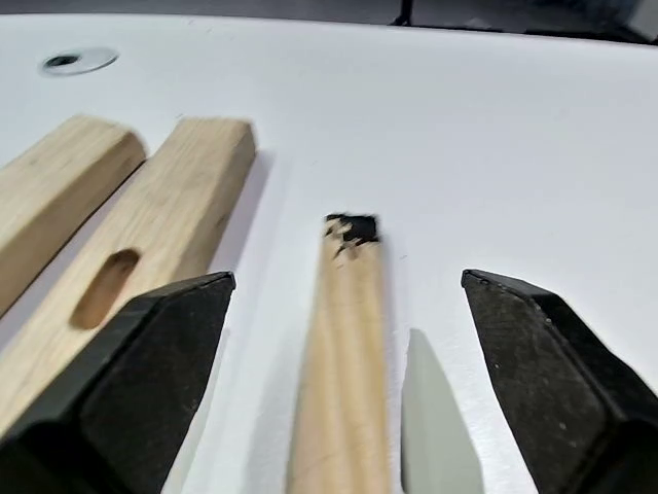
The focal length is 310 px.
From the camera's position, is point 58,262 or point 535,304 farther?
point 58,262

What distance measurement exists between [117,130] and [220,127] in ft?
0.176

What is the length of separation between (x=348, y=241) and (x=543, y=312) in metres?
0.087

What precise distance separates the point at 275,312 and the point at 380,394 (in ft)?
0.180

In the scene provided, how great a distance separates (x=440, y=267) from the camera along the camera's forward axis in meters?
0.147

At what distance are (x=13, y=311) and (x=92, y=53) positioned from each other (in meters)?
0.308

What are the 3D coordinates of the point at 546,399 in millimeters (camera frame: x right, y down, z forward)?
(42, 27, 62)

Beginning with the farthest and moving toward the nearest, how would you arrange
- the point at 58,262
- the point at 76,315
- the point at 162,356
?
the point at 58,262
the point at 76,315
the point at 162,356

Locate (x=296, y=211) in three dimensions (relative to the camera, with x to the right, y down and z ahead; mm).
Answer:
(-21, -28, 170)

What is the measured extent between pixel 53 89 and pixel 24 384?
0.285 metres

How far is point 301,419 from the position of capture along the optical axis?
0.320 ft

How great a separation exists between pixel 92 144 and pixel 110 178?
19 mm

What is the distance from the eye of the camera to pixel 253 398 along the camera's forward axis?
11.0 cm

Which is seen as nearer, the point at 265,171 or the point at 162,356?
the point at 162,356

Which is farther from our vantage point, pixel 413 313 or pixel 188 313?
pixel 413 313

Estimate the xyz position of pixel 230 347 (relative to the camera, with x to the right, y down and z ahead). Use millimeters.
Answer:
(-41, 33, 122)

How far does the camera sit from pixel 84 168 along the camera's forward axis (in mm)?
150

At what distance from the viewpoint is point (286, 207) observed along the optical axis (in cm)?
17.2

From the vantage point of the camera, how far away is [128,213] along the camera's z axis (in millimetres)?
136

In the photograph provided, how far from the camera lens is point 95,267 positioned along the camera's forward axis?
118 millimetres

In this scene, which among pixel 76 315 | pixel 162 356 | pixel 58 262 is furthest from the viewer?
pixel 58 262

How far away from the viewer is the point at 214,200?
0.485 feet

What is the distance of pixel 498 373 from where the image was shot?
0.268 feet
